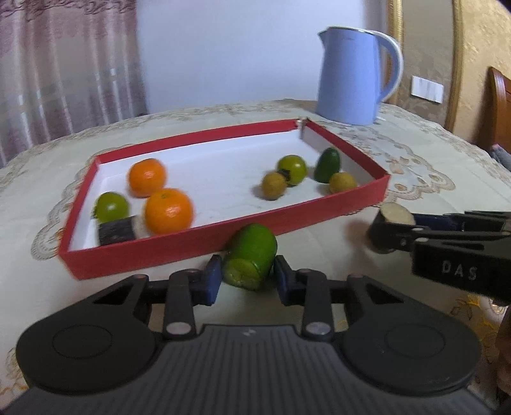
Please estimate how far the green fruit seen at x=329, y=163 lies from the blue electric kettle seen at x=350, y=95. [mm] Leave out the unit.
306
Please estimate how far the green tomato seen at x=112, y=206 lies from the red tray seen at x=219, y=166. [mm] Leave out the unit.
143
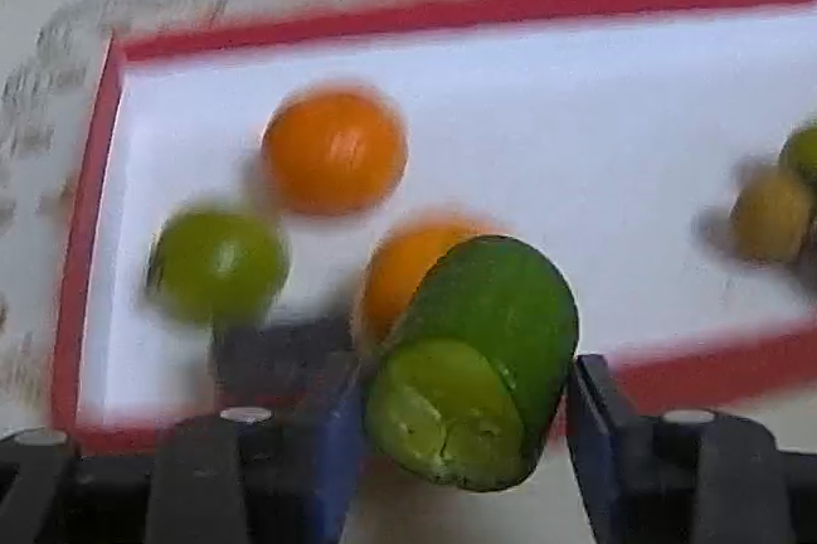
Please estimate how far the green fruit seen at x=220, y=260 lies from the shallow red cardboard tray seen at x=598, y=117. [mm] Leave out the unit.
159
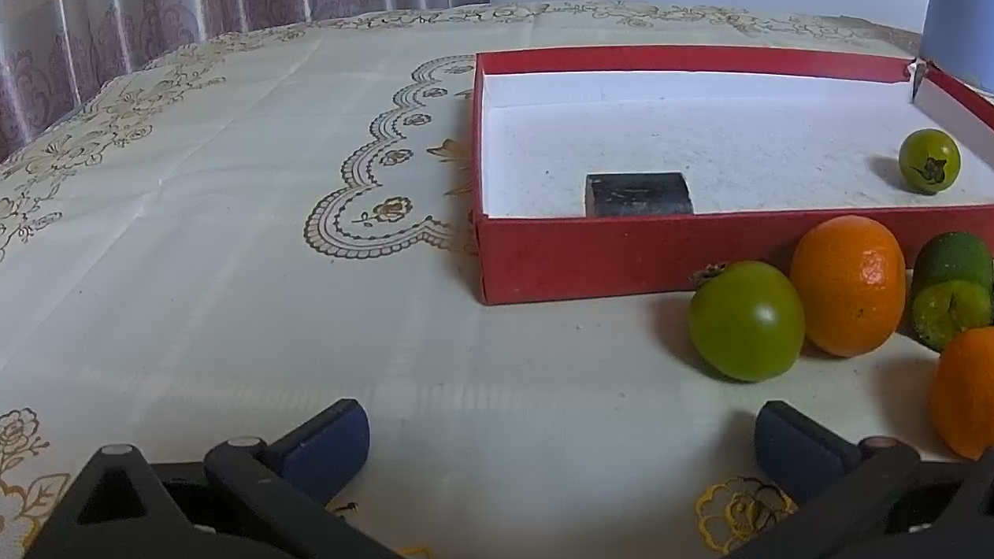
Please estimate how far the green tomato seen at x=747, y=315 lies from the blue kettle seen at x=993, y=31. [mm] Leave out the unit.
513
